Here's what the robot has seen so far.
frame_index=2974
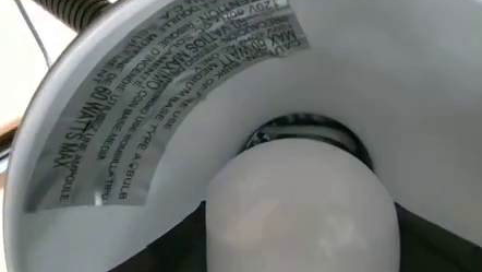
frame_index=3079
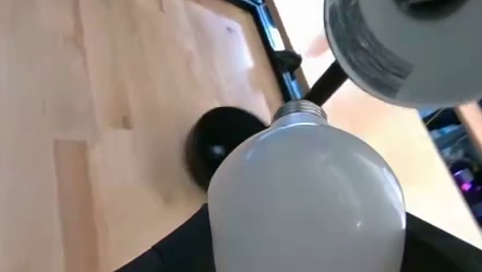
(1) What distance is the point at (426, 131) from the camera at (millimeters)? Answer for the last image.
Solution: About 1295 mm.
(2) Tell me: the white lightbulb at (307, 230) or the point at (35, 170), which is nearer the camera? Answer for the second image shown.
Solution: The white lightbulb at (307, 230).
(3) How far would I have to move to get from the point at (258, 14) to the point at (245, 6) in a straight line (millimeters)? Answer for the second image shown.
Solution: About 30 mm.
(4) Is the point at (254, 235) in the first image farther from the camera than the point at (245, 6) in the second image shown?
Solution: No.
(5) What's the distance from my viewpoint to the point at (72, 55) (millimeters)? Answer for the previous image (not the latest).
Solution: About 88 mm.
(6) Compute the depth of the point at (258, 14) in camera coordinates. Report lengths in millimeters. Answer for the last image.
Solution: About 784 mm.
